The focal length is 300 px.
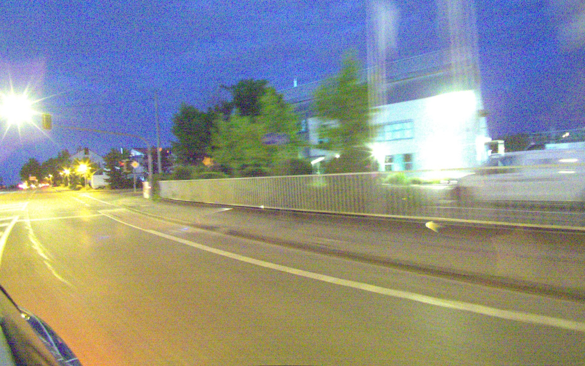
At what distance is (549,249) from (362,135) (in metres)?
6.07

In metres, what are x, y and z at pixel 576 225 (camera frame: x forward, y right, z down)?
(6.66, 6.33, 0.93)

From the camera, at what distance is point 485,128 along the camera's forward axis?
34.4 meters

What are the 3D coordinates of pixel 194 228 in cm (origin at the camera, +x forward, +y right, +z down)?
(1062, -326, 157)

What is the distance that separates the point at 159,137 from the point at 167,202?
14.8m

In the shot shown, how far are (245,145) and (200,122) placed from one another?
11.4 metres

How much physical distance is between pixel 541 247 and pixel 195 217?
36.5 feet

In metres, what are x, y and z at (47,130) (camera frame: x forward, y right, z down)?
(20.29, -16.08, -3.33)

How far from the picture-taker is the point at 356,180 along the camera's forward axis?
8824 millimetres

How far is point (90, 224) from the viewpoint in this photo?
12.7 metres

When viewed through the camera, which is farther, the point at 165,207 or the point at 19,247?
the point at 165,207

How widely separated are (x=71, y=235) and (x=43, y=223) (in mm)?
5409

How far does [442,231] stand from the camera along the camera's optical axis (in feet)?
23.2

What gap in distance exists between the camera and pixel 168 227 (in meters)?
11.2

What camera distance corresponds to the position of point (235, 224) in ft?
34.2

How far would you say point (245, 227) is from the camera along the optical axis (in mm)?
9617

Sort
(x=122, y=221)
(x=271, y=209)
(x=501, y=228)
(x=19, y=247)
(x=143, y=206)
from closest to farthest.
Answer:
1. (x=501, y=228)
2. (x=19, y=247)
3. (x=271, y=209)
4. (x=122, y=221)
5. (x=143, y=206)

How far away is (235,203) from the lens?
13.7 metres

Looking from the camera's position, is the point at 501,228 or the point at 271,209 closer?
the point at 501,228

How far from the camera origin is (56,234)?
990cm

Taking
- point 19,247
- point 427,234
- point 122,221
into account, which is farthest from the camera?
point 122,221

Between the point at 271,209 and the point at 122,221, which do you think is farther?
the point at 122,221

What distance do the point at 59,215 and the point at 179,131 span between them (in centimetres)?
1218
